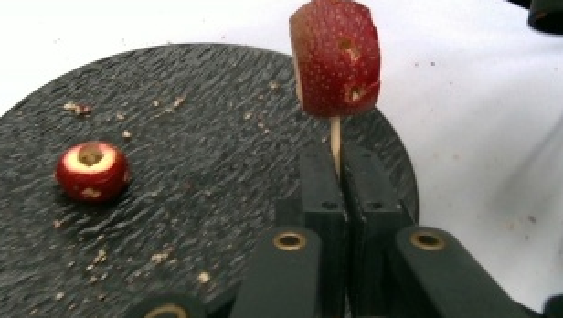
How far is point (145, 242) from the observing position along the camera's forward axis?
0.571 feet

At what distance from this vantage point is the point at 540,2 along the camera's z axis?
0.129 m

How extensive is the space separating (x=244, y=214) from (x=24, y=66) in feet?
0.639

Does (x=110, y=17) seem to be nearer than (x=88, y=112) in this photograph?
No

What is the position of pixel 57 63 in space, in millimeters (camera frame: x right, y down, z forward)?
(-154, -66, 276)

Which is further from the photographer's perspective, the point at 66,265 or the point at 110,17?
the point at 110,17

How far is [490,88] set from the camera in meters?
0.301

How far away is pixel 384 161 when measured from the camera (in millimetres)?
207

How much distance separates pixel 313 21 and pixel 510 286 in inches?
6.71

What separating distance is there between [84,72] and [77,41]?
0.259ft

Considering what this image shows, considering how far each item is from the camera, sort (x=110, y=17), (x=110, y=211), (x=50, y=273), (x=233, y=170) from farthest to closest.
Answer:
(x=110, y=17) > (x=233, y=170) > (x=110, y=211) > (x=50, y=273)

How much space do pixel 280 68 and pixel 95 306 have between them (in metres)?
0.173

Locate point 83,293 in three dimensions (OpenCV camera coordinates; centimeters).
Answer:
(-7.4, 5.1, 15.1)

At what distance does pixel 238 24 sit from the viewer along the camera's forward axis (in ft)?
1.100

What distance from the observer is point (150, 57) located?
25.4 cm

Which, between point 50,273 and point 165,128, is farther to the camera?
point 165,128

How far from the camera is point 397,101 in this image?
0.280 meters

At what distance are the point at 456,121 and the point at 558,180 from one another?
7.1 centimetres

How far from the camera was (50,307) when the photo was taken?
5.66 inches

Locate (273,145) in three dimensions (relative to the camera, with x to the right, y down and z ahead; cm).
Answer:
(-0.4, -0.8, 22.4)

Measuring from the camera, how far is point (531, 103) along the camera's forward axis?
11.45 inches

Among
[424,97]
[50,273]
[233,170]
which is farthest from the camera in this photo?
[424,97]

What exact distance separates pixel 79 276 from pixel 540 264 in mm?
211
